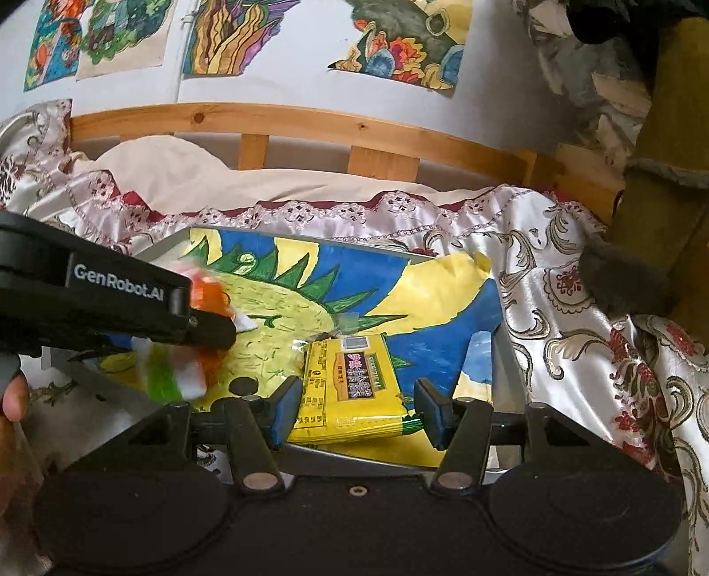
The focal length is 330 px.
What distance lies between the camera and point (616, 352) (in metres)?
0.203

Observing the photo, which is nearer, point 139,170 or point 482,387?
point 482,387

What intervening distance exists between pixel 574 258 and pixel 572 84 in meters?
0.297

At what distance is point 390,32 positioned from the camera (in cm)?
47.5

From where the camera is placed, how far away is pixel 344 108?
1.778ft

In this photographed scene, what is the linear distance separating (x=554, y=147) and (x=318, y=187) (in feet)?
1.649

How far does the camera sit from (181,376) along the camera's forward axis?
150mm

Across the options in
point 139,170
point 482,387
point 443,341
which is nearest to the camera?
point 482,387

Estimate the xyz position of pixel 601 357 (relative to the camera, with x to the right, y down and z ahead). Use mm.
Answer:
(207, 55, 218)

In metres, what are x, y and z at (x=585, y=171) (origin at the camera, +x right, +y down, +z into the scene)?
(0.390, -0.204, 0.440)

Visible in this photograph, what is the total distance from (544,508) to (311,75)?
64.4 cm

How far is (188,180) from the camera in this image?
461 mm

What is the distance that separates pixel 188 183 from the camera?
18.10 inches

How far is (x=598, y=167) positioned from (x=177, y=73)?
0.770 metres

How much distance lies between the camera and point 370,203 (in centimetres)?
44.9

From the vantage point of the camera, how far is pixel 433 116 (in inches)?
21.71

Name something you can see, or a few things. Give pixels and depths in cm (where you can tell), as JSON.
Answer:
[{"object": "wooden rail", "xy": [310, 128], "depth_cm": 50.3}, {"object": "satin bedspread", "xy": [576, 319], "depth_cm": 24.8}, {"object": "yellow snack packet", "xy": [350, 390]}]

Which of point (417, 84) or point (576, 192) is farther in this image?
point (417, 84)
